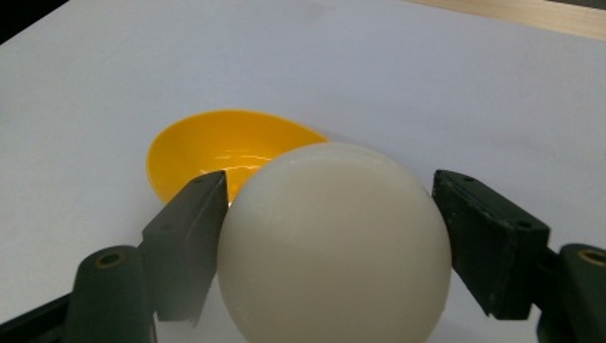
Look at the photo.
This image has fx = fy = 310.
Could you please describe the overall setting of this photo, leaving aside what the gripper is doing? The photo looks down on a plain, pale surface with a glossy yellow, bowl-like object resting on it. Dark gripper parts come in from the left and right sides, and a strip of light wood-coloured material is visible at the top right.
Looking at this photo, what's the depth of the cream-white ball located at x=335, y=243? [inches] 2.8 inches
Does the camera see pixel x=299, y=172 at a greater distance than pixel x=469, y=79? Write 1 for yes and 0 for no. 0
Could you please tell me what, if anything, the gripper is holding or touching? The gripper's dark jaws are on either side of a smooth, rounded, cream-white object and appear to be holding it.
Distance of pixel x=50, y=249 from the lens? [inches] 8.5 inches
